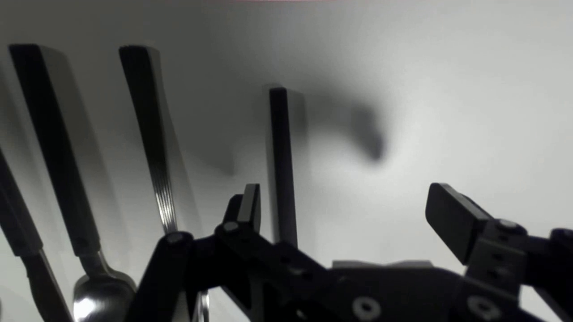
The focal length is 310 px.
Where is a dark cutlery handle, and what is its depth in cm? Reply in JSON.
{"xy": [27, 56], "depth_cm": 13.8}
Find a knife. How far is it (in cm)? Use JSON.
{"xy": [16, 224], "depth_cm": 16.9}
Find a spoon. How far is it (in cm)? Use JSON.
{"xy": [104, 290], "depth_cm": 18.9}
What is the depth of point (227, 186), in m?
0.18
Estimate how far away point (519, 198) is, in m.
0.21
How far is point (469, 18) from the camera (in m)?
0.16
